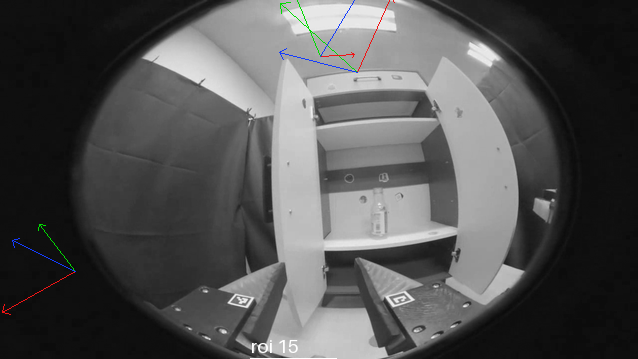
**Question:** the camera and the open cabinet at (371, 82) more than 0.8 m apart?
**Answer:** No

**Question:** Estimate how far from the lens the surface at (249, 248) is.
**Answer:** Around 0.930 m

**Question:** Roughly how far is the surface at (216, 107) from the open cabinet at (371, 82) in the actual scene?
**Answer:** Around 1.088 m

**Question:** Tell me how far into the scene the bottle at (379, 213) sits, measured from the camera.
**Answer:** Around 0.512 m

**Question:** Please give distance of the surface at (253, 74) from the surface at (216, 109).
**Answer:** Around 1.612 m

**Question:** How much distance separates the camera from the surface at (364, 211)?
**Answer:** Around 0.736 m

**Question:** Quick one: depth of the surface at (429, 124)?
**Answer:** Around 0.481 m

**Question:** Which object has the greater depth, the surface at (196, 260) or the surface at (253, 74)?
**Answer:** The surface at (253, 74)

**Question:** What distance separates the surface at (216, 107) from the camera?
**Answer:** Around 0.907 m

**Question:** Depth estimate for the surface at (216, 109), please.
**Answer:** Around 0.903 m

